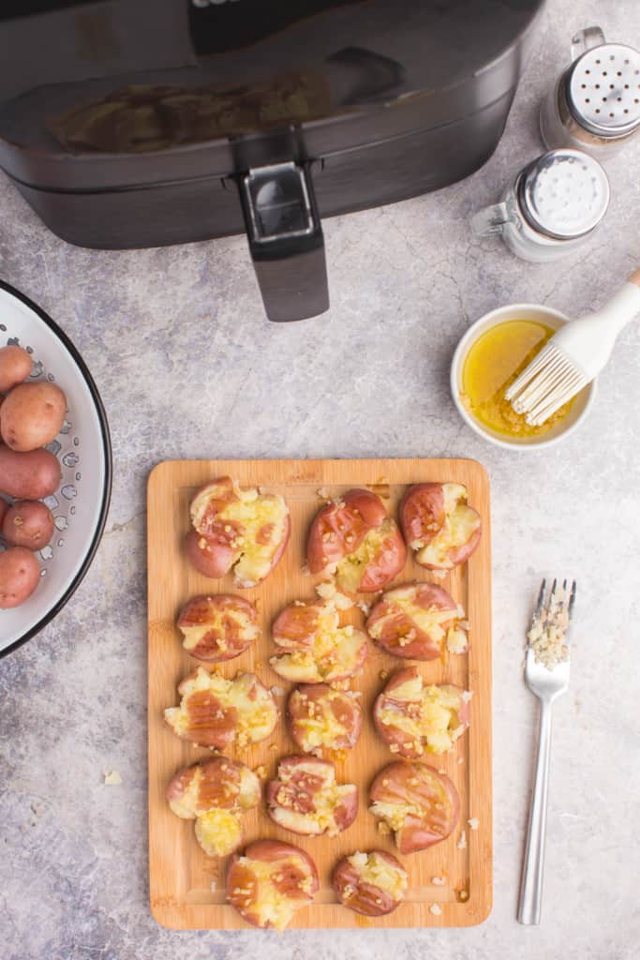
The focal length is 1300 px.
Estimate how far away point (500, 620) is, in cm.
75.0
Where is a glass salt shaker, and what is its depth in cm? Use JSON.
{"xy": [548, 206], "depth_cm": 69.0}
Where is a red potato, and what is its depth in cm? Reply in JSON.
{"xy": [223, 711], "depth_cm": 73.2}
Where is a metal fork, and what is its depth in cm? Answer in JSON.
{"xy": [538, 802], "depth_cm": 74.3}
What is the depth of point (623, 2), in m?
0.744
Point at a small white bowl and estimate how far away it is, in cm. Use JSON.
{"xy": [458, 367], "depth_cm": 72.1}
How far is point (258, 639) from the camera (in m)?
0.744
